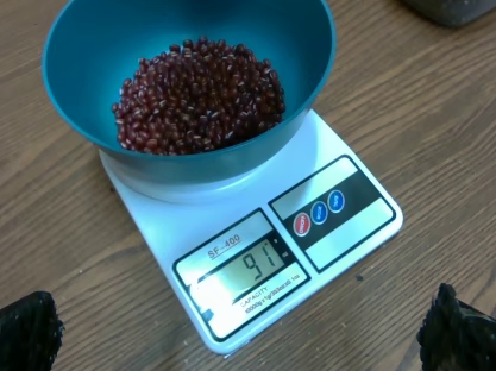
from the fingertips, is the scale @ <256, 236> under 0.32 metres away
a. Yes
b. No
a
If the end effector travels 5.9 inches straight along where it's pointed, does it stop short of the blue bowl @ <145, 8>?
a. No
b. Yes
b
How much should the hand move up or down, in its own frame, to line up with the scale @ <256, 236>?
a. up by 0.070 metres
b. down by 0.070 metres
b
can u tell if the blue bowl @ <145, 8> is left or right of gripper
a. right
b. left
b
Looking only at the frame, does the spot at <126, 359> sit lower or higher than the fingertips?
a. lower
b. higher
a
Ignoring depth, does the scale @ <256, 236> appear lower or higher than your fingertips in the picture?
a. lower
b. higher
b
